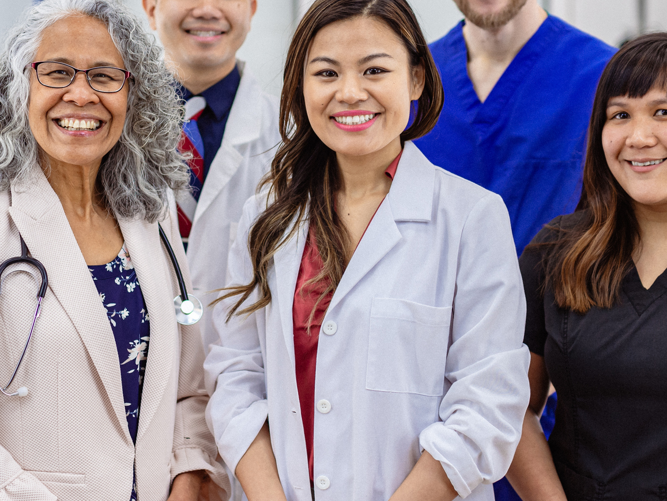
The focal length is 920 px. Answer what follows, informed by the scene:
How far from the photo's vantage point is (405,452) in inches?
60.2

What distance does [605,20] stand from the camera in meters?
5.03

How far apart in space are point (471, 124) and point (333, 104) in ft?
2.51

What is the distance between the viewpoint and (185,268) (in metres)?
1.76

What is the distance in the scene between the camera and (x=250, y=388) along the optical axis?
1632 mm

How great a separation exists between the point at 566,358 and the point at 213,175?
975mm

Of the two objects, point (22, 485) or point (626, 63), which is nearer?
point (22, 485)

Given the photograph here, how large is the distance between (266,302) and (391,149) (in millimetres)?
354

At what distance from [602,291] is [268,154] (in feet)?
3.08

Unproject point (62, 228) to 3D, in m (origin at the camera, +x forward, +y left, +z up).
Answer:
(1.53, 0.46, 0.04)

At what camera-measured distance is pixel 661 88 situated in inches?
64.3

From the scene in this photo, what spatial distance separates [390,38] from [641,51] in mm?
453

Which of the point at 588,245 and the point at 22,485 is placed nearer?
the point at 22,485

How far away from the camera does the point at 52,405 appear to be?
1463 millimetres

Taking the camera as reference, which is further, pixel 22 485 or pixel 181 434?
pixel 181 434

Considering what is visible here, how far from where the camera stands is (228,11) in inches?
91.5

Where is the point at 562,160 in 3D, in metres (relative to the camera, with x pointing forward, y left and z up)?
(2.16, -0.52, 0.21)

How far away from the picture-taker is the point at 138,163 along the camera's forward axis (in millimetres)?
1689

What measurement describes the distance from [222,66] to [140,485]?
1193 mm

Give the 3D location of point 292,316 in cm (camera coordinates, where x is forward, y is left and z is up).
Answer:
(160, 7, -11)

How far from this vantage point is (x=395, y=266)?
1.57m
